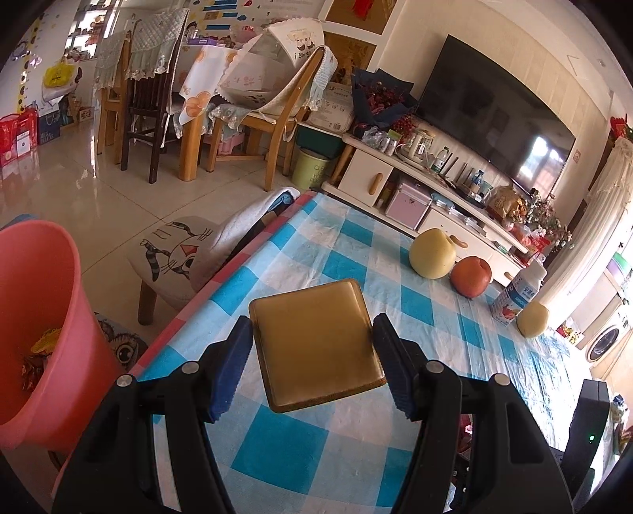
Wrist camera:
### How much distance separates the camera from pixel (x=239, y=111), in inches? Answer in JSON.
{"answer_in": 43.7}

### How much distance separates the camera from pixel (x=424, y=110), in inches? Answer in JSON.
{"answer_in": 48.1}

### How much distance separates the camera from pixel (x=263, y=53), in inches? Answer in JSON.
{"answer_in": 36.4}

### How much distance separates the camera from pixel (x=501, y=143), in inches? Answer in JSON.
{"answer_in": 44.3}

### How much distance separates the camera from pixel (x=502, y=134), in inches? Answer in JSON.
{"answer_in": 42.9}

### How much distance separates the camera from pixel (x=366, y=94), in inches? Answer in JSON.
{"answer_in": 44.9}

